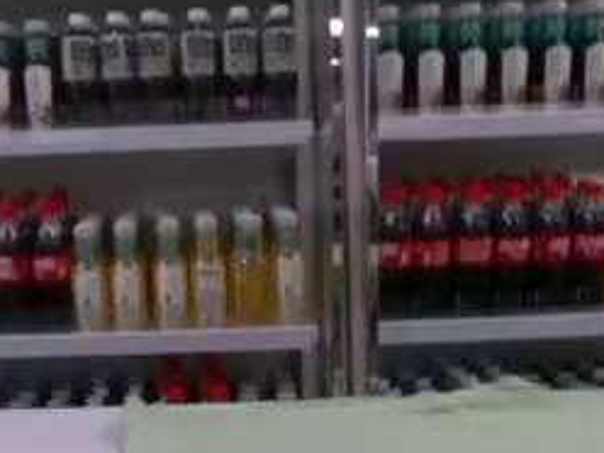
<question>How far into the scene is pixel (407, 186), counting from the camera (centimeters)?</question>
<answer>Around 160 centimeters</answer>
<question>How far into the scene is pixel (344, 388), counting from the camera (centimeters)?</question>
<answer>Around 136 centimeters</answer>
<question>How far into the scene is pixel (424, 217), counting from the camera (centimeters)?</question>
<answer>Around 148 centimeters</answer>
<question>How far into the scene is pixel (415, 378), counting from the camera (centimeters)?</question>
<answer>Around 163 centimeters</answer>
<question>How far into the scene is pixel (403, 181), counting from the camera (centimeters)?</question>
<answer>Around 170 centimeters</answer>
<question>How far into the scene is pixel (205, 20), counting from the camera (centimeters)?</question>
<answer>Around 143 centimeters</answer>
<question>Can you measure pixel (344, 388) to pixel (415, 378) (centimeters)?</question>
<answer>Around 31 centimeters</answer>
<question>how far away is pixel (98, 74) from the camera in this shot
In centimeters, please.</question>
<answer>Around 140 centimeters</answer>
